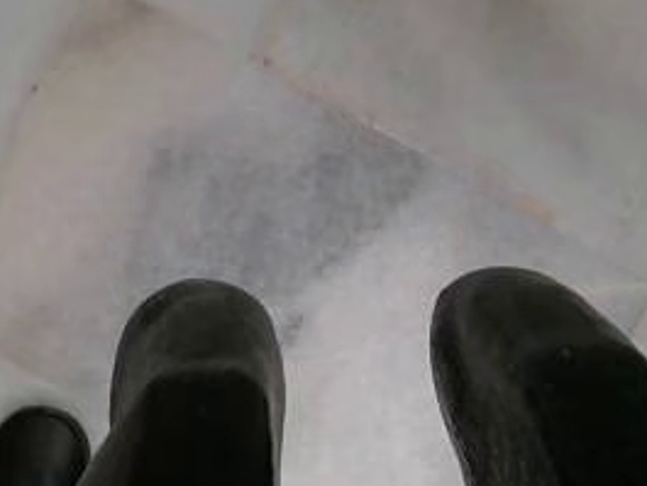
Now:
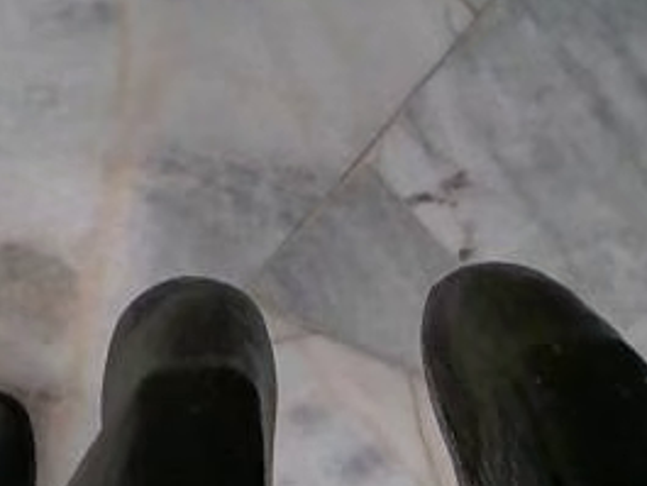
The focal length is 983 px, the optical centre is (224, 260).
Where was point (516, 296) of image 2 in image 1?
on the gripper
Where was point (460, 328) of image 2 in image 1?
on the gripper
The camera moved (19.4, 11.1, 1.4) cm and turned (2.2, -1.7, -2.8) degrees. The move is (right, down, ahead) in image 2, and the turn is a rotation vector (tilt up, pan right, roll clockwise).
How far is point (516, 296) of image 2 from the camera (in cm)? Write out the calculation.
Match in image 1: it moves with the camera, so can't triangulate
Estimated depth ~ 8.8 cm
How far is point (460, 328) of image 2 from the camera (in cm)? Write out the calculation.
Match in image 1: it moves with the camera, so can't triangulate
Estimated depth ~ 9.2 cm
